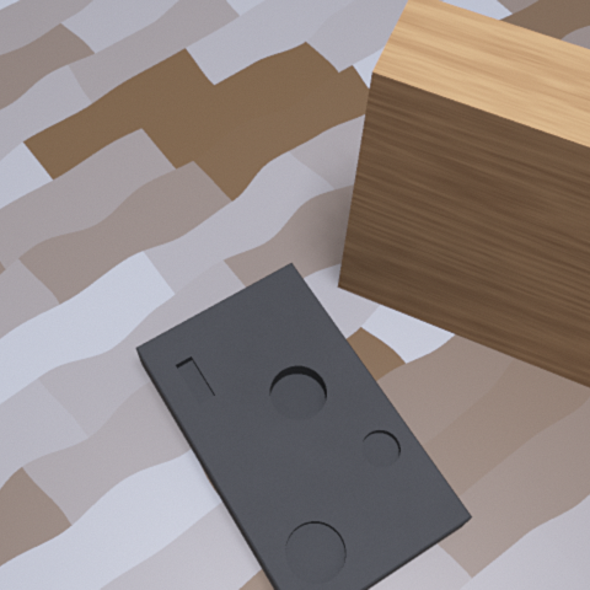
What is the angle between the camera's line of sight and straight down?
approximately 26°

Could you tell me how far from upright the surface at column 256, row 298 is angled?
approximately 90°

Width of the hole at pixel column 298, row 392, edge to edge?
approximately 0.02 m

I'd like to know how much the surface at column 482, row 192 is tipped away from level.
approximately 90°

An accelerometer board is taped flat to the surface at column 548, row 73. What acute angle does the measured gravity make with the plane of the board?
approximately 90°

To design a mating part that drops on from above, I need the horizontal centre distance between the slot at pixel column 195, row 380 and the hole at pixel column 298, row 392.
approximately 0.03 m

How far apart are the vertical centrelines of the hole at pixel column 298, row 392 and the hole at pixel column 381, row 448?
approximately 0.03 m

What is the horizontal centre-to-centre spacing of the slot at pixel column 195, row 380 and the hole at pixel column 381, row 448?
approximately 0.06 m

